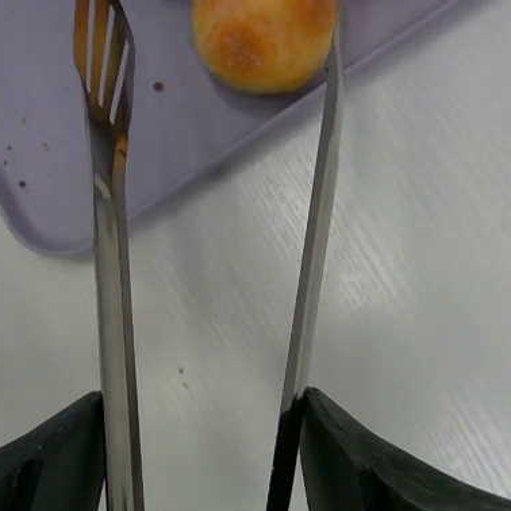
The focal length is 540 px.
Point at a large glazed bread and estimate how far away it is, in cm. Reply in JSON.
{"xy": [264, 46], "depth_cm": 20.8}
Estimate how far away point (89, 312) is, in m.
0.265
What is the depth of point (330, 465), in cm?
10.6
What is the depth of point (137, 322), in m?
0.258
